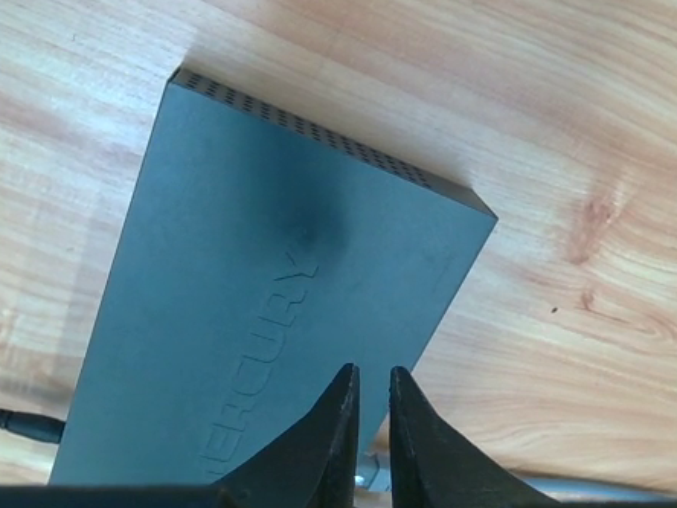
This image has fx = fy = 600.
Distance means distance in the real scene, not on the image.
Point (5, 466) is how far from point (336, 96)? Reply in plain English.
They're about 18.4 cm apart.

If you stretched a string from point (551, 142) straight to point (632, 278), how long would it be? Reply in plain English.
It's about 6.7 cm.

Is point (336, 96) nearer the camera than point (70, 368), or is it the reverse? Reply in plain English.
Going with point (336, 96).

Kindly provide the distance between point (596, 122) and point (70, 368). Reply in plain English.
About 19.8 cm, straight-line.

